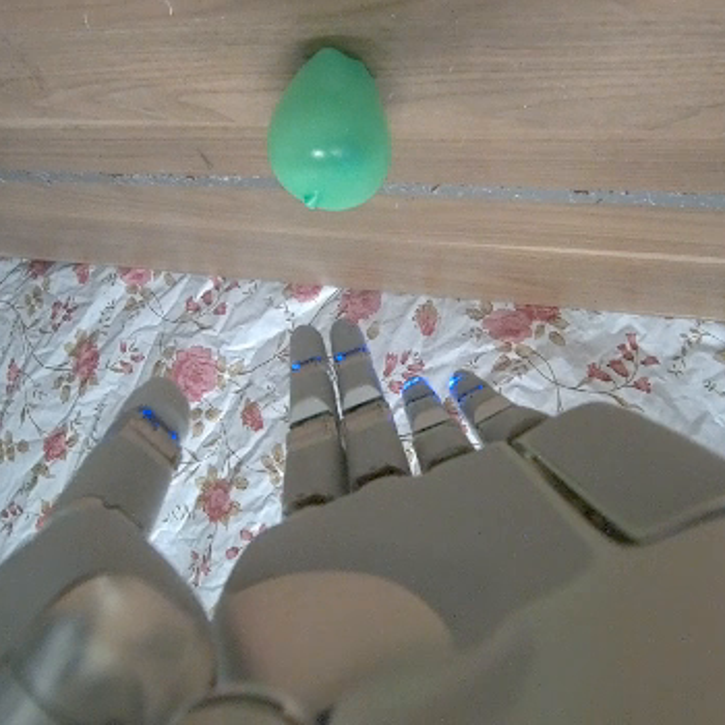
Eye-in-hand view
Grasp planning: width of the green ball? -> Around 6.7 cm
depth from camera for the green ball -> Around 24.6 cm
